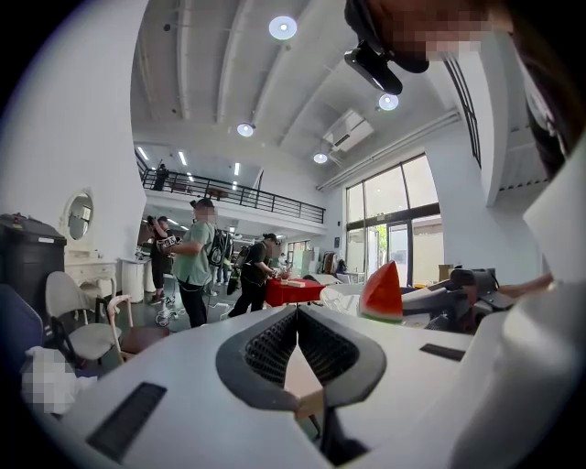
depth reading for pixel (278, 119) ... 4.2 m
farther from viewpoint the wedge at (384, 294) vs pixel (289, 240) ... pixel (289, 240)
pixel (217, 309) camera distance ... 2.3 m
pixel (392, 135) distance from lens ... 3.3 m
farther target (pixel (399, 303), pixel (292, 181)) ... pixel (292, 181)
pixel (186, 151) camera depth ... 4.1 m
